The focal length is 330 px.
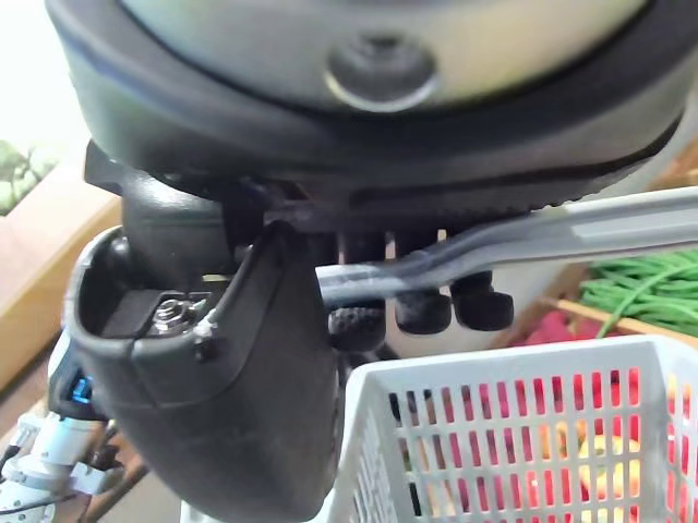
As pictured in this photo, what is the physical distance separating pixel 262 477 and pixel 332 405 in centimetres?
3.0

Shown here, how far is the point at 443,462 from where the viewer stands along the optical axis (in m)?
0.294

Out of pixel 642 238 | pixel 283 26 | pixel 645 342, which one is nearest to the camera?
pixel 283 26

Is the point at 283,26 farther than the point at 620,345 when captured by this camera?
No

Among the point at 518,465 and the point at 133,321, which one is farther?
the point at 518,465

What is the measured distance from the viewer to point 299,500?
8.3 centimetres

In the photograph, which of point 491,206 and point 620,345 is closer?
point 491,206

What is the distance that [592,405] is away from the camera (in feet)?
0.901

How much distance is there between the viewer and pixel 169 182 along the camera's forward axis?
6.1 cm

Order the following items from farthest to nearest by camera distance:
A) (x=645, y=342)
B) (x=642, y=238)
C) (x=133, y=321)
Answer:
(x=645, y=342) → (x=642, y=238) → (x=133, y=321)

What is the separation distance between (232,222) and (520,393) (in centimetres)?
30.4

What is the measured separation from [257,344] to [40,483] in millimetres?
418

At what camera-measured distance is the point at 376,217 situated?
74mm

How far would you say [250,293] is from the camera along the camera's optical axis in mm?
61

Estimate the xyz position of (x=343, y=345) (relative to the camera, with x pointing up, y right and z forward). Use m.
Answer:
(-0.025, -0.004, 0.102)

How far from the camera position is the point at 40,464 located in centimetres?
30.5

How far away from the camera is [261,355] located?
63mm

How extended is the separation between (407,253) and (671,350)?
0.882 feet

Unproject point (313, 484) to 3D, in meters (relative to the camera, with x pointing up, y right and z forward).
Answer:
(-0.059, -0.011, 0.089)

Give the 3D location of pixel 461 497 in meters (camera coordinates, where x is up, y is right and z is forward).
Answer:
(-0.207, 0.095, 0.294)

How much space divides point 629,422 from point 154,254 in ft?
1.177

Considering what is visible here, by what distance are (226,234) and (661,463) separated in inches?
14.27

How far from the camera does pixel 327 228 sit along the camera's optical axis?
3.44 inches
